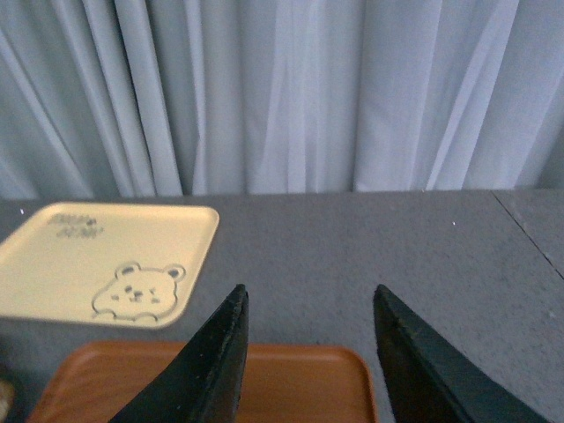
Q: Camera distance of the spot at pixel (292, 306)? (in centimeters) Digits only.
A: 41.0
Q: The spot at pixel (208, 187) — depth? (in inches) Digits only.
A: 24.3
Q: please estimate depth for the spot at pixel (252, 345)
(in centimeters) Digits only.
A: 35.7
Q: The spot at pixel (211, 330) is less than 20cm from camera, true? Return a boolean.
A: True
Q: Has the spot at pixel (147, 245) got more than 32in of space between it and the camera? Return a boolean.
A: False
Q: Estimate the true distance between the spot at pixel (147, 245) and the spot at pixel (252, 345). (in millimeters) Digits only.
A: 242
